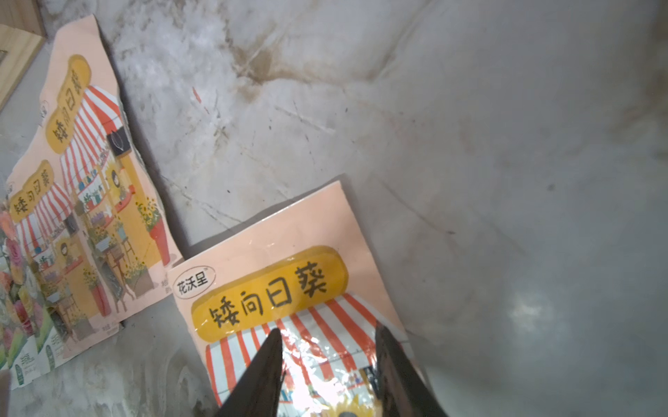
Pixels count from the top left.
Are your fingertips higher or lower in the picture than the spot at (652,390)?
Higher.
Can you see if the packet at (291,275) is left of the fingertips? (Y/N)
Y.
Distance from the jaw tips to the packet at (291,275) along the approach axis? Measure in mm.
Roughly 17 mm.
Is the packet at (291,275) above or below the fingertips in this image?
Above.
